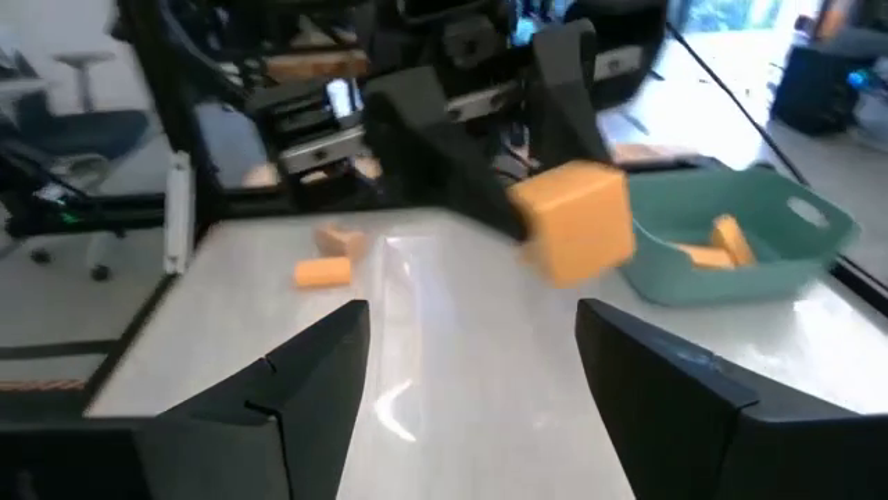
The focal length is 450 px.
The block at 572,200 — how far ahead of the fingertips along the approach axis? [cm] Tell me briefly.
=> Approx. 2.9 centimetres.
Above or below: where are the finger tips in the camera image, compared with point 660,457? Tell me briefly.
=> In the camera image, the finger tips are above point 660,457.
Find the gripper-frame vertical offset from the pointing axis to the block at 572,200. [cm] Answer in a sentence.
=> Move 2.3 centimetres up.
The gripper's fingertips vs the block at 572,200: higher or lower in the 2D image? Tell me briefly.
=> The gripper's fingertips are lower in the 2D image.
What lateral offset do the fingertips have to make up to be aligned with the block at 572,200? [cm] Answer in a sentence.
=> My estimate is 2.7 centimetres to the right.
